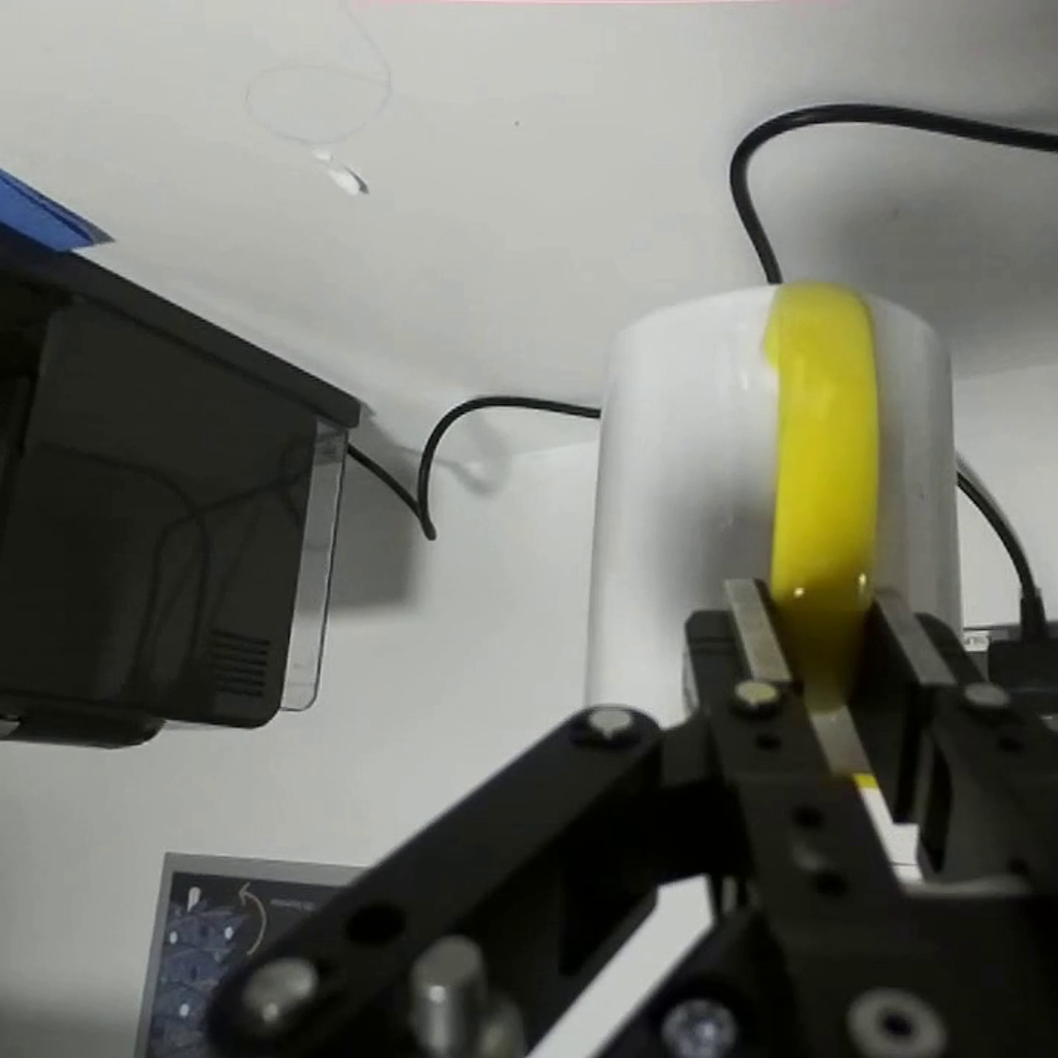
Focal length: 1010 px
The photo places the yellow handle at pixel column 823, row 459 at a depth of 6 inches.
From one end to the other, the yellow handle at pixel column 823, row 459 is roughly 3 inches.
